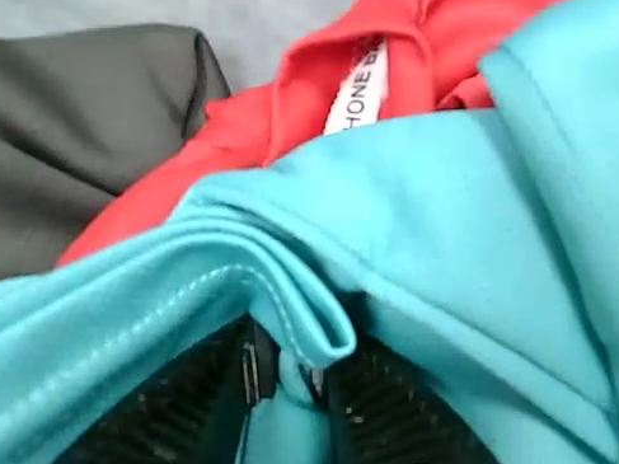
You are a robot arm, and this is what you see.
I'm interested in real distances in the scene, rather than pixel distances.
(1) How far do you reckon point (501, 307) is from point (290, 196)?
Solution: 4.5 cm
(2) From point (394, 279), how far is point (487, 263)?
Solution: 1.8 cm
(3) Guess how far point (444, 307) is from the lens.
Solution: 10.7 cm
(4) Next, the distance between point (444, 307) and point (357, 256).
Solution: 1.8 cm
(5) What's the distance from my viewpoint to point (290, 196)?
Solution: 11.2 cm
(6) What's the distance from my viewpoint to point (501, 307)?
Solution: 10.8 cm
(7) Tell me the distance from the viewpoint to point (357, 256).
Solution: 10.9 cm
